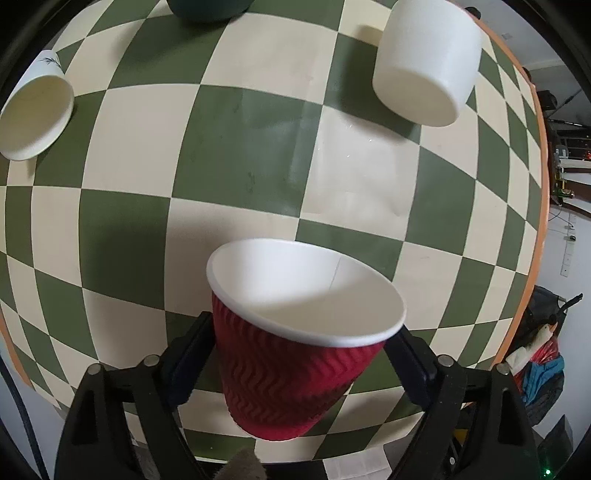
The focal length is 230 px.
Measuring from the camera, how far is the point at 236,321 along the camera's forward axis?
2.64 inches

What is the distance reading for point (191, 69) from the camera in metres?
0.100

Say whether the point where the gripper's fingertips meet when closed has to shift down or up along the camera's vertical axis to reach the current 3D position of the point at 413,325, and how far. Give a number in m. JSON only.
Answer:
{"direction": "down", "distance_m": 0.032}

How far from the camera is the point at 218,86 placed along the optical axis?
0.108 meters

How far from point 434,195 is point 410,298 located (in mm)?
86

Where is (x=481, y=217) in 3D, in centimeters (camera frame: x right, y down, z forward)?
(18.4, -3.3, 16.9)

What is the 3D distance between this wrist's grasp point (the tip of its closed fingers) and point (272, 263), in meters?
0.031

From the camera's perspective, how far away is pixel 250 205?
0.130 metres

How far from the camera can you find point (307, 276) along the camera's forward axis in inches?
5.35

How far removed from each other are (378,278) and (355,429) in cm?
22.0

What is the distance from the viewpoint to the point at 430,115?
4.16 inches

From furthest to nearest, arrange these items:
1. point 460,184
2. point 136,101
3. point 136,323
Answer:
point 460,184, point 136,323, point 136,101

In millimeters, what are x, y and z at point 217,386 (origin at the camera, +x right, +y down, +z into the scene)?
(-66, 113, 155)

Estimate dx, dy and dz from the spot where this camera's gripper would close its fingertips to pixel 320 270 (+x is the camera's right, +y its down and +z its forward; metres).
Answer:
(0.014, -0.023, 0.006)

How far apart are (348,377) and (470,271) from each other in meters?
0.192

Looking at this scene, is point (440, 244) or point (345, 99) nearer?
point (345, 99)

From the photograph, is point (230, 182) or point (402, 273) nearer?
point (230, 182)

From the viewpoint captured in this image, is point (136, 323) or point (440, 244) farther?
point (440, 244)

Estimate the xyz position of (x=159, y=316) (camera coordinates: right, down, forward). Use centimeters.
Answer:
(-9.7, 4.6, 13.3)

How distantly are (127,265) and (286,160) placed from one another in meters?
0.125

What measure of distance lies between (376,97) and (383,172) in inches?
2.25

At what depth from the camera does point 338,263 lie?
0.136 meters

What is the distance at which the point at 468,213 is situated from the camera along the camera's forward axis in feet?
0.539

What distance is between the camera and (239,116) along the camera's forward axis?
0.116m

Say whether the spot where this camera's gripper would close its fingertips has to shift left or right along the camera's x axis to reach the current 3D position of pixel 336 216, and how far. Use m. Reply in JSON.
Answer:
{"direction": "right", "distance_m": 0.025}

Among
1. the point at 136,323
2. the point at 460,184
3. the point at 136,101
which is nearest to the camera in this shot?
the point at 136,101

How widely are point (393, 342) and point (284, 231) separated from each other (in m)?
0.088
